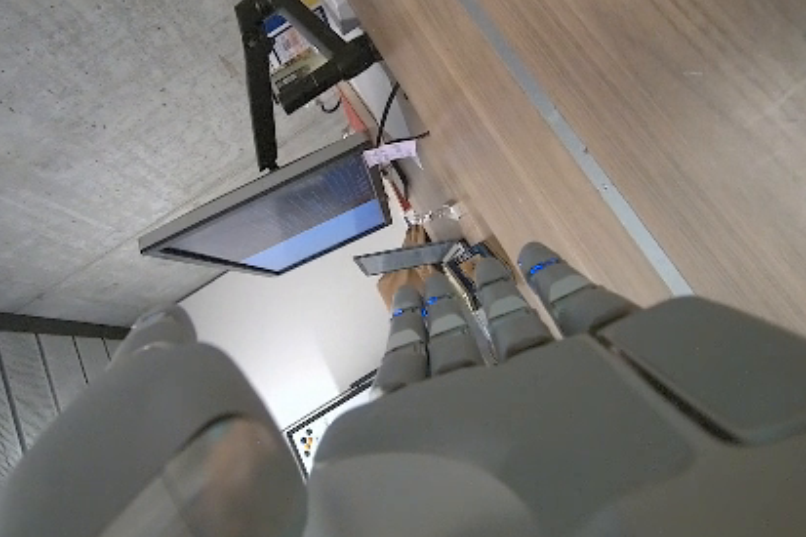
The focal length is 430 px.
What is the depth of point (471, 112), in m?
0.427
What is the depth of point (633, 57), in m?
0.207
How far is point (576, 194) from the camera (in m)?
0.315
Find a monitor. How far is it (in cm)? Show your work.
Position in the image: (231, 229)
Edges: (192, 261), (375, 177)
Size in pixels = √((375 - 192)² + (261 - 177)²) = 201 px
Actual size ≈ 35.0 cm
Distance = focal length × actual size / size in pixels = 430 × 35.0 / 201 = 74.9 cm
